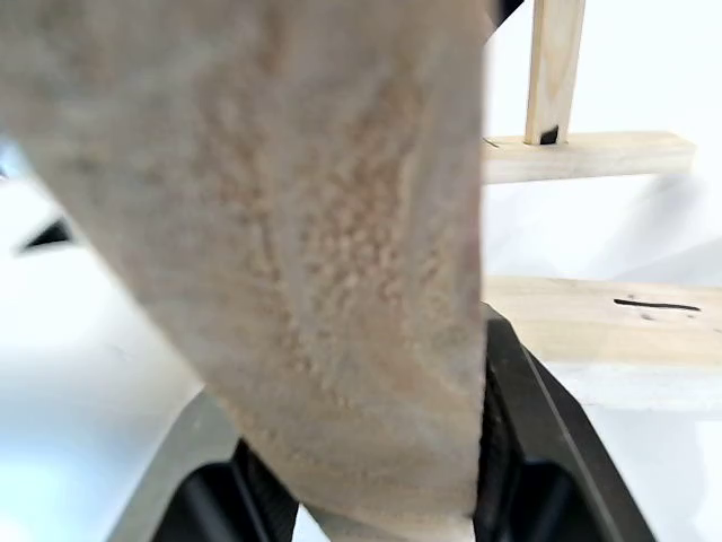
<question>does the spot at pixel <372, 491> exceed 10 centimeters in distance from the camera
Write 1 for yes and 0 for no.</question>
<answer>0</answer>
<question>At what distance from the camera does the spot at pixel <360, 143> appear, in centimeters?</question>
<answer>6.0 centimeters.</answer>
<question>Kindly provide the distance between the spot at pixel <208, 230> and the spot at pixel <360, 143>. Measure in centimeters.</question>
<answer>3.1 centimeters.</answer>
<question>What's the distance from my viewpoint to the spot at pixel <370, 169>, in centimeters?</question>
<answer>6.1 centimeters.</answer>
